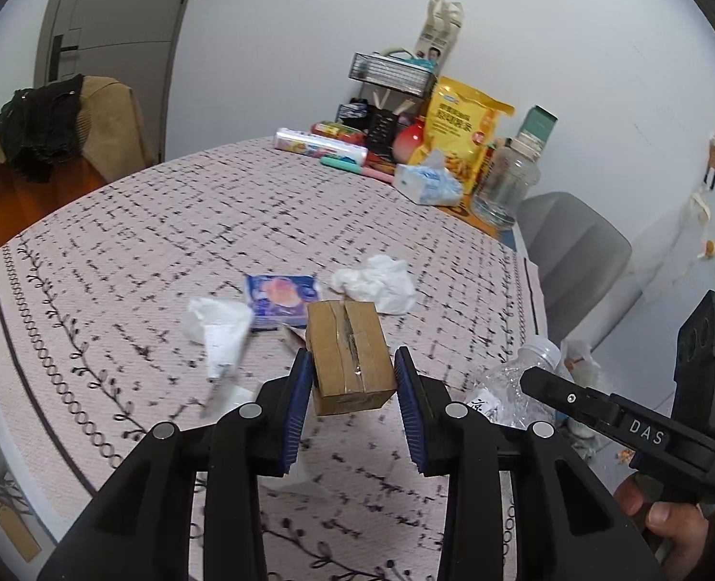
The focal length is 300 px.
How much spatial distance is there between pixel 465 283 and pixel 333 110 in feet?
3.130

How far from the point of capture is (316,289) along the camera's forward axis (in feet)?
0.897

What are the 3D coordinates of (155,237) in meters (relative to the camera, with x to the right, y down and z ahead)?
(-0.231, -0.059, 0.277)

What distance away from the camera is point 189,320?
0.196 metres

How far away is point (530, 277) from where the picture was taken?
1.626 feet

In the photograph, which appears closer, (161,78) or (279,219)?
(279,219)

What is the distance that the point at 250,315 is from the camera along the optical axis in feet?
0.688

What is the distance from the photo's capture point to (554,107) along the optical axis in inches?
26.86

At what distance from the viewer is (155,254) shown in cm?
25.9

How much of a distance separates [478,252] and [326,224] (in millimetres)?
277

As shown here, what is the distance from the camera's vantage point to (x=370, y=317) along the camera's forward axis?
0.134 meters

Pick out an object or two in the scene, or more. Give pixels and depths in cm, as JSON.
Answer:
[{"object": "blue wrapper", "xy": [282, 301], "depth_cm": 24.2}, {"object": "table", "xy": [160, 224], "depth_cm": 29.5}]

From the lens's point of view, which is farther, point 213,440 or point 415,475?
point 415,475

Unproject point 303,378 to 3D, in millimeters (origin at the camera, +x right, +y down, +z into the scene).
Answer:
(-19, 31, 101)

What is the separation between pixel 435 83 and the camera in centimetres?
75.1

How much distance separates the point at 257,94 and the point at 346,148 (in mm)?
867

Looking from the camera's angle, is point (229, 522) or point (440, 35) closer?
point (229, 522)

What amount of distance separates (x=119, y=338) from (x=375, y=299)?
0.768 feet
